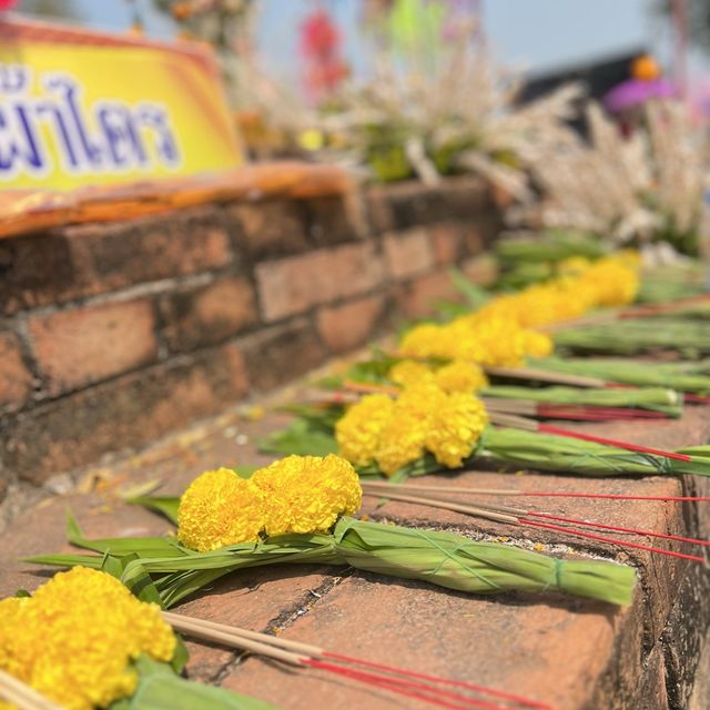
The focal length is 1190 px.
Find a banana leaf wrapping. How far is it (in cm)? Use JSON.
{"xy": [362, 553], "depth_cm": 51.8}
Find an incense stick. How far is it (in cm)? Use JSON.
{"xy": [533, 523], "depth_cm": 53.3}
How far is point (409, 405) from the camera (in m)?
0.607
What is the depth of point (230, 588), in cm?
53.4
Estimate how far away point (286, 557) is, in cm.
52.9
